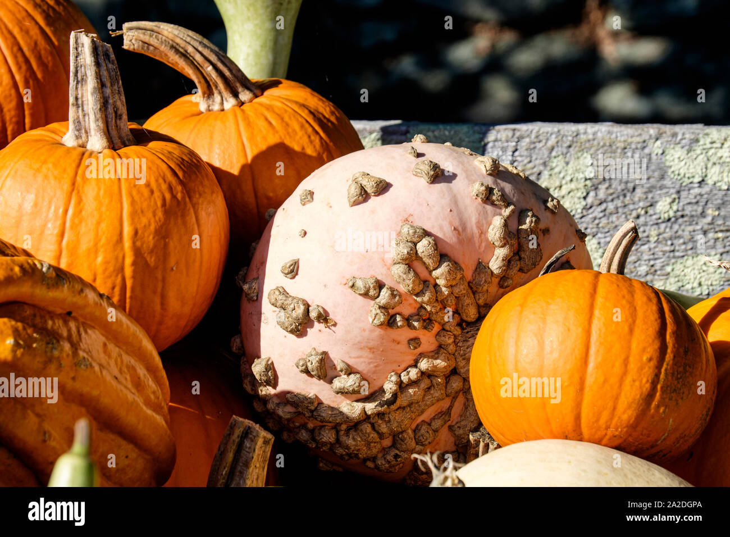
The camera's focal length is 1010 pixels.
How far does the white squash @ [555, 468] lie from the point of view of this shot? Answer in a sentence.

The camera is separated from the white squash @ [555, 468] by 0.614 metres.

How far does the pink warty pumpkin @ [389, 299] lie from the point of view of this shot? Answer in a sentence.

The camera is separated from the pink warty pumpkin @ [389, 299] by 0.739 metres.

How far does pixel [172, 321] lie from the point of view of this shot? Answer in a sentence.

The camera is separated from pixel [172, 321] by 0.802 metres.

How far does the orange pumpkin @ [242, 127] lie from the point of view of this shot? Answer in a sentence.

The camera is separated from the orange pumpkin @ [242, 127] by 0.893 metres.

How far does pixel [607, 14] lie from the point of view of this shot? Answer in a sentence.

The camera is separated from pixel [607, 14] by 1.187 metres.

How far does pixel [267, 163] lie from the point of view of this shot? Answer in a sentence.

The camera is separated from pixel [267, 163] by 0.885 metres.

